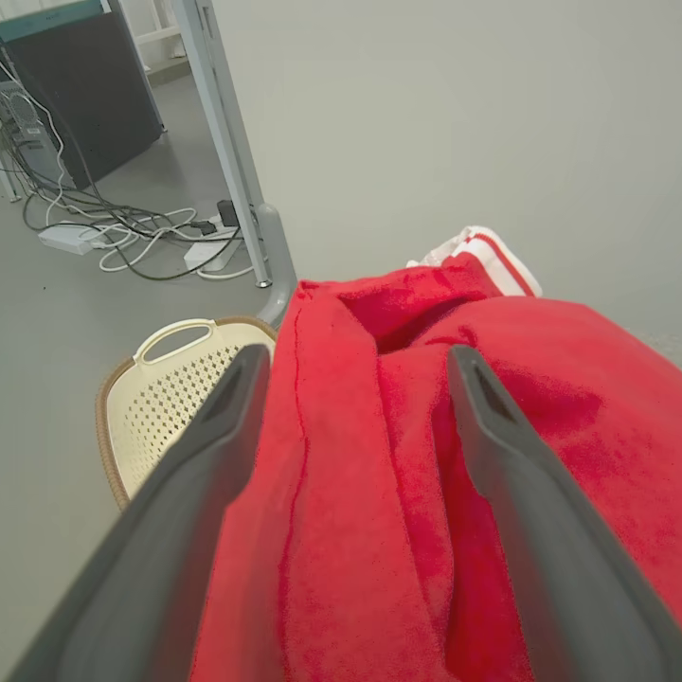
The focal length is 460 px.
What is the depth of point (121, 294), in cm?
107.8
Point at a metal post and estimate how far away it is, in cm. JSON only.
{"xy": [238, 140], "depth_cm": 69.4}
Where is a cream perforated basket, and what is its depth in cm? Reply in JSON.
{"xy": [163, 397], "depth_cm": 63.1}
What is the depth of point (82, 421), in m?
0.806
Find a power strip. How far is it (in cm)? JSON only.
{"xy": [68, 238], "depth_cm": 133.7}
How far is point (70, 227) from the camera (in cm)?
138.4
